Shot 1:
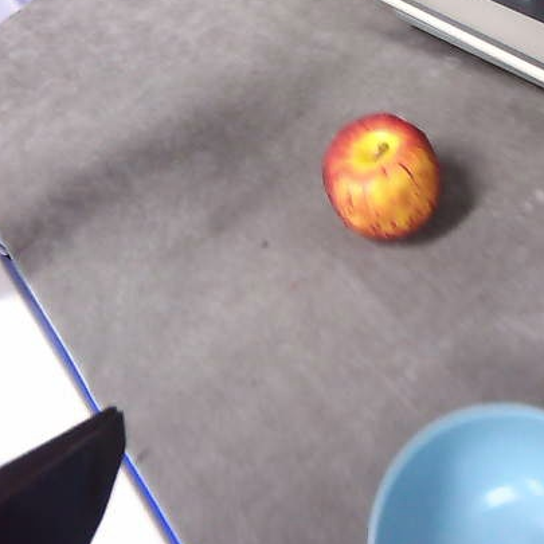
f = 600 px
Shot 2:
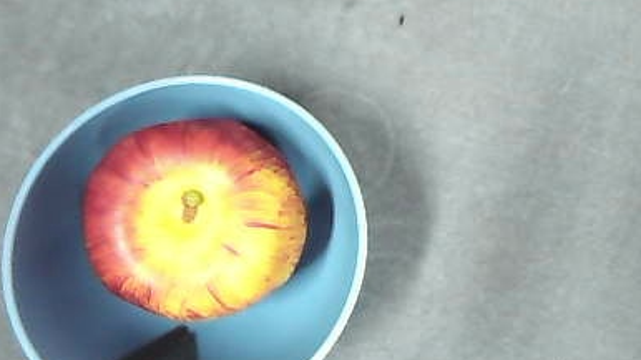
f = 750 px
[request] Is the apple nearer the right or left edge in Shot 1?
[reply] Right
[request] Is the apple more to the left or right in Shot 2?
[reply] Left
